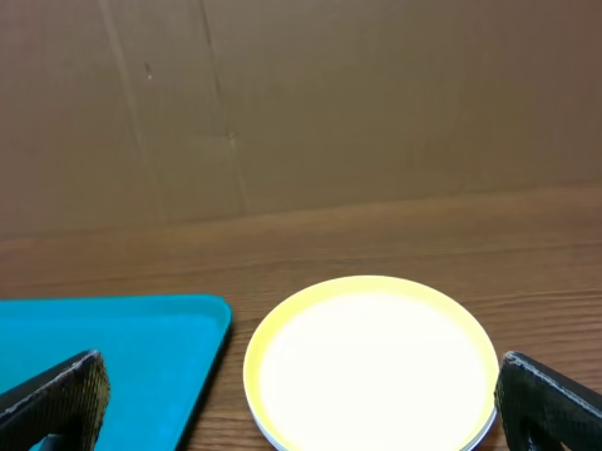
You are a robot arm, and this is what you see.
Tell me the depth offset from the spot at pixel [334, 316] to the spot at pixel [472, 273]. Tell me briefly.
Estimated 55 mm.
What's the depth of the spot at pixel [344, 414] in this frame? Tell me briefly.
Somewhere near 290 mm.
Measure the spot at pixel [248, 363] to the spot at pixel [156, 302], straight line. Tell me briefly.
Best guess: 167 mm.
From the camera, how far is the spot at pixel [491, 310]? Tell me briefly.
Roughly 372 mm from the viewpoint.
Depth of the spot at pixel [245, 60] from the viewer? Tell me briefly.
552 mm.
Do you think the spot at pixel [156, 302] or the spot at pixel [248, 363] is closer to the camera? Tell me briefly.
The spot at pixel [248, 363], it seems.
